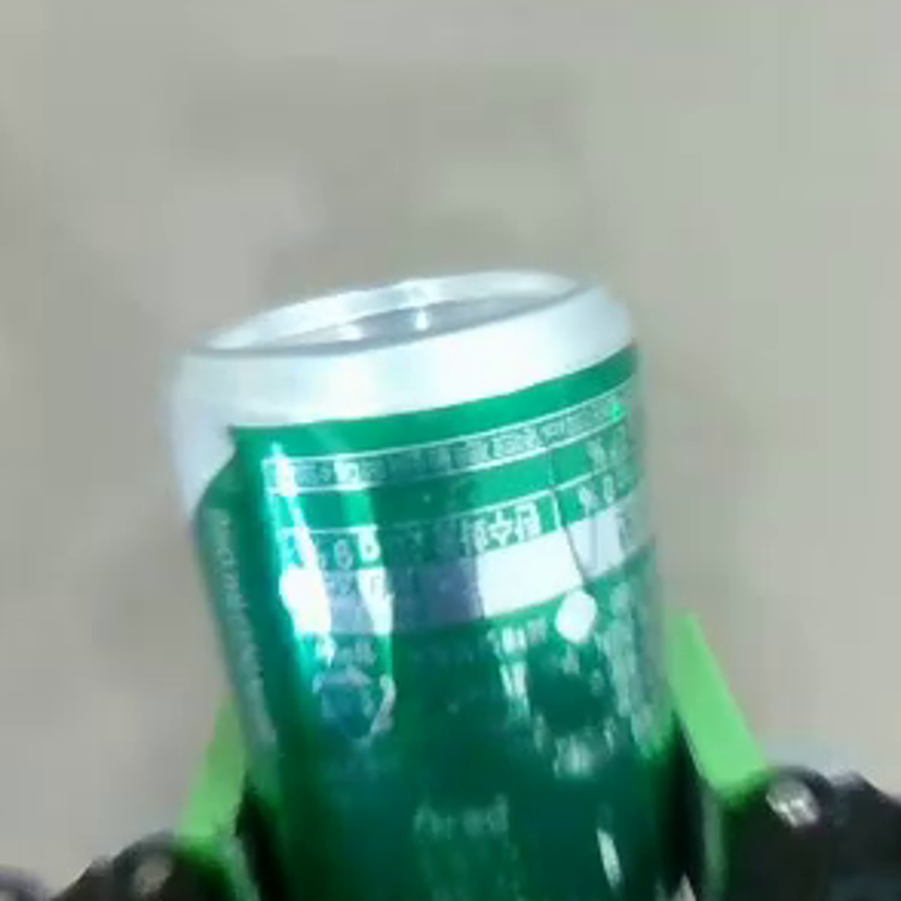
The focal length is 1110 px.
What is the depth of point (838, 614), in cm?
26.3
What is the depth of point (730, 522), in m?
0.256
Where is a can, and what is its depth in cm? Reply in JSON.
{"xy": [412, 464], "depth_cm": 10.3}
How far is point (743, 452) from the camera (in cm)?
25.5
